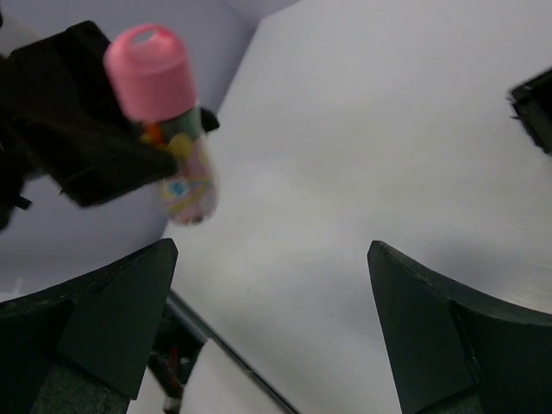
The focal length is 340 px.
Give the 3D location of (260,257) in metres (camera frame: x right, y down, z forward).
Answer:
(-0.035, 0.081, 0.520)

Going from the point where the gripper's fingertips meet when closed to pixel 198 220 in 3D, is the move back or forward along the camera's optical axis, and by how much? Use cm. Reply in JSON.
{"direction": "forward", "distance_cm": 9.5}

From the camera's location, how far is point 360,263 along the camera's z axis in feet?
1.270

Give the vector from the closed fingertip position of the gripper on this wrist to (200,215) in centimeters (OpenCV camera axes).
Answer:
(-5.3, -1.2, 9.0)

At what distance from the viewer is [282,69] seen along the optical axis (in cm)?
70.3

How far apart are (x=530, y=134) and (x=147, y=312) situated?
30.8 centimetres

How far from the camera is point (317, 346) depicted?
38.6cm

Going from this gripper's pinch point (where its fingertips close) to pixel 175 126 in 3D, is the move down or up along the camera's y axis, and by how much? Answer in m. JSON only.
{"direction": "up", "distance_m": 0.063}

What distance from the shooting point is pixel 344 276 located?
1.298ft

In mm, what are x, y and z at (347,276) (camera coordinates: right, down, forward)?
(74, 83, 392)

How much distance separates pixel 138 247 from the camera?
827mm

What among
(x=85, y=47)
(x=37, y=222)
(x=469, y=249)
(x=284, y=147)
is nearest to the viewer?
(x=85, y=47)

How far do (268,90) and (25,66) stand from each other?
1.764ft

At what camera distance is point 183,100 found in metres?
0.182

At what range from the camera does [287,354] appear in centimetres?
41.2

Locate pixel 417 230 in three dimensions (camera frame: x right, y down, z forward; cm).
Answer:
(13.9, 2.7, 35.2)

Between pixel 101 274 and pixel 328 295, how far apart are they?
0.333m

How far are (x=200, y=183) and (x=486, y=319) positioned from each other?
0.186 meters

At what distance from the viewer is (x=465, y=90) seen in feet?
1.222

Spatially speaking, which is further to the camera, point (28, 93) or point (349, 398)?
point (349, 398)

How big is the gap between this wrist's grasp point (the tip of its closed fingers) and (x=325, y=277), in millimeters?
281

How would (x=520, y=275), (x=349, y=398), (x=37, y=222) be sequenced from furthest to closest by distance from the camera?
1. (x=37, y=222)
2. (x=349, y=398)
3. (x=520, y=275)

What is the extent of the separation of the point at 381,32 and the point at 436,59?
13.5cm

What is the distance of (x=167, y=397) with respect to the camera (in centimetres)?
55.6

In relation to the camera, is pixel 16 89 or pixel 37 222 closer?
pixel 16 89

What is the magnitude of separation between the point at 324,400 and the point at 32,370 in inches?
13.75

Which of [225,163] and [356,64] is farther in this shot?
[225,163]
